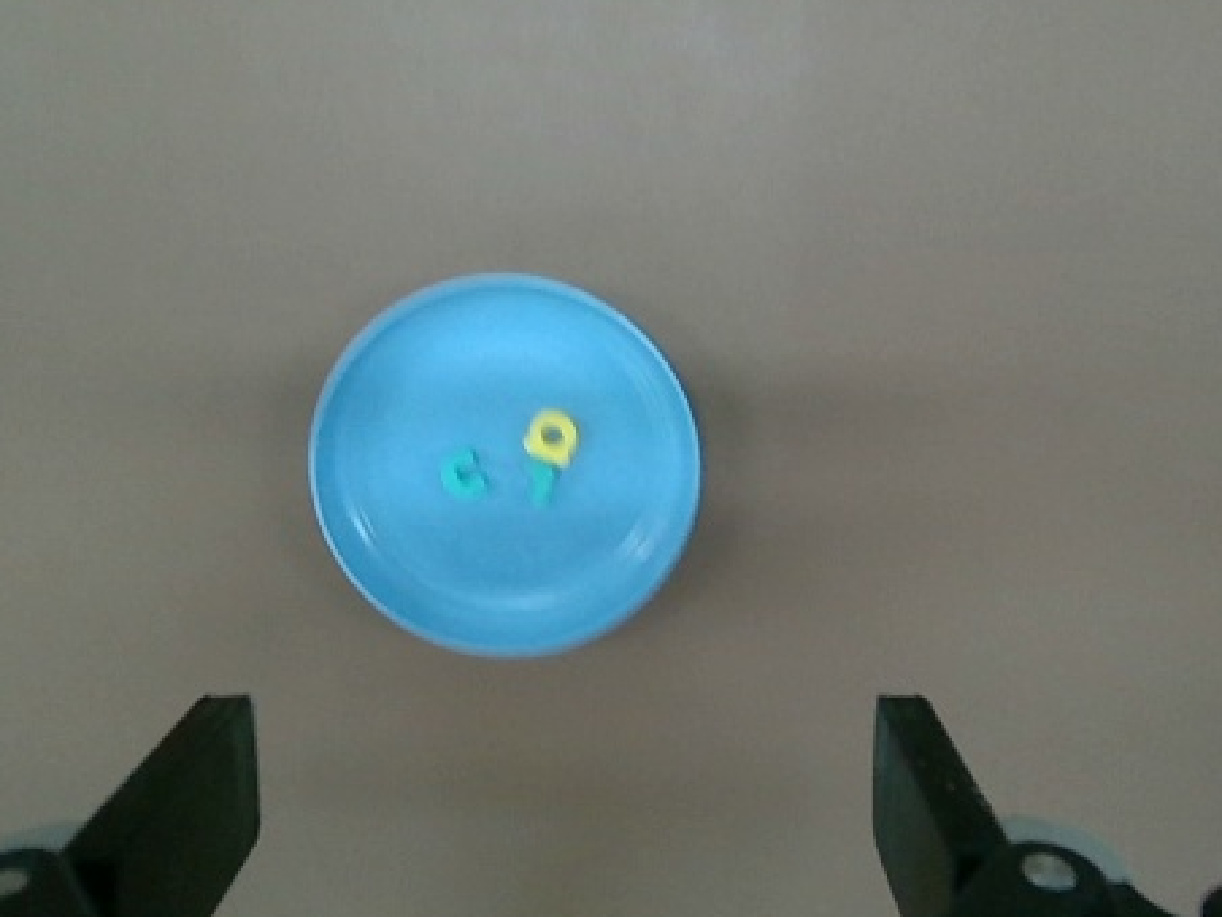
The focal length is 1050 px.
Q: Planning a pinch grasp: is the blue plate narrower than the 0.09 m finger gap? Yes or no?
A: no
